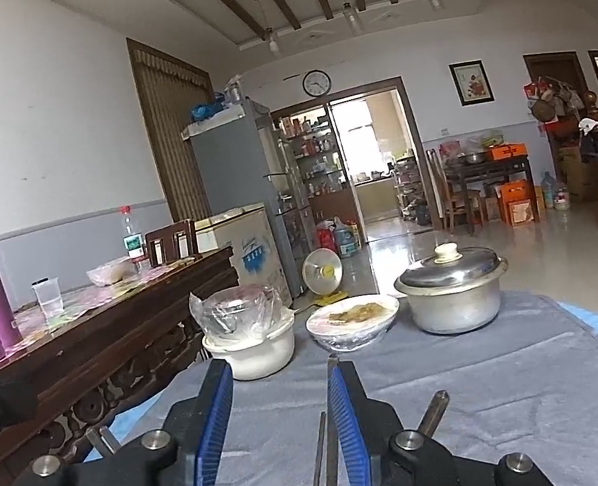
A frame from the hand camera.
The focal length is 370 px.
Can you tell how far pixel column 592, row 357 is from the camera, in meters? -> 0.39
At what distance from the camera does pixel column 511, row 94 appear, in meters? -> 4.14
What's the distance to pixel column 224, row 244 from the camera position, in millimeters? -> 2053
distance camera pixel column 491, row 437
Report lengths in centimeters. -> 34
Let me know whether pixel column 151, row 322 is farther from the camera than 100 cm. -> no
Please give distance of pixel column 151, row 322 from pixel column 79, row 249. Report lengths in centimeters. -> 135
